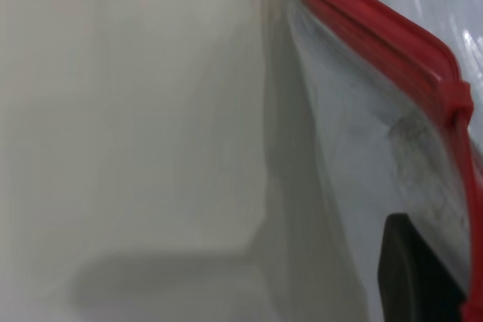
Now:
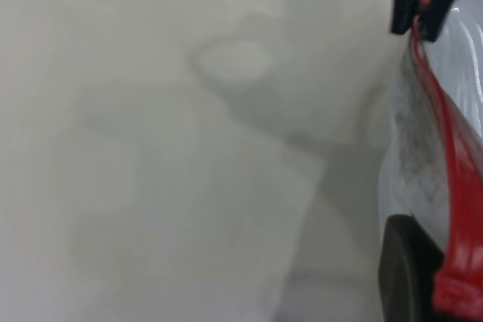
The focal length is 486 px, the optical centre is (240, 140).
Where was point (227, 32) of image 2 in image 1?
out of view
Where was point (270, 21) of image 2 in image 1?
out of view
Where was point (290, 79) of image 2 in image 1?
out of view
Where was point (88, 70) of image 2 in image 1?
out of view
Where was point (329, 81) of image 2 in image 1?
out of view
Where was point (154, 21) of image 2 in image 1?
out of view
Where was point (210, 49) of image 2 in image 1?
out of view
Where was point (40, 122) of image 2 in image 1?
out of view
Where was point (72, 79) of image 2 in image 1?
out of view
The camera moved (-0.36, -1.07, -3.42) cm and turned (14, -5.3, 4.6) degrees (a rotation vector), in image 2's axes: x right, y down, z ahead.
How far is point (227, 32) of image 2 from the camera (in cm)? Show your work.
Match in image 1: out of view, so can't triangulate
Depth ≈ 34.4 cm
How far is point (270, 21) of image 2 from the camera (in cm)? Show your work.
Match in image 1: out of view, so can't triangulate
Depth ≈ 35.1 cm
